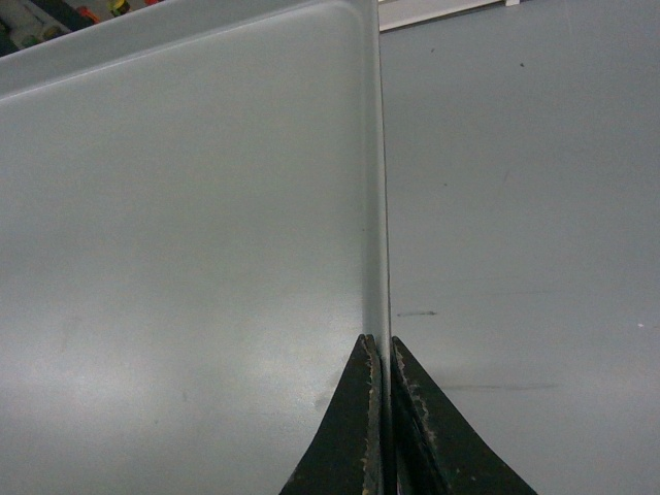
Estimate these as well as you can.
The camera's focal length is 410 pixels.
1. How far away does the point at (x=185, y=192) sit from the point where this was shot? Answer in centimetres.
Approx. 15.2 centimetres
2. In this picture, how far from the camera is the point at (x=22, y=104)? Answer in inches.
Approx. 8.6 inches
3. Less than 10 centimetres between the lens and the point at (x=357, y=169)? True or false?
False
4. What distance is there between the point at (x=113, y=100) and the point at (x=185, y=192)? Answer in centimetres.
Approx. 8.2 centimetres
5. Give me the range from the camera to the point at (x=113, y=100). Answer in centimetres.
Approx. 19.3 centimetres
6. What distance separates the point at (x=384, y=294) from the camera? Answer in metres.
Approx. 0.106 metres
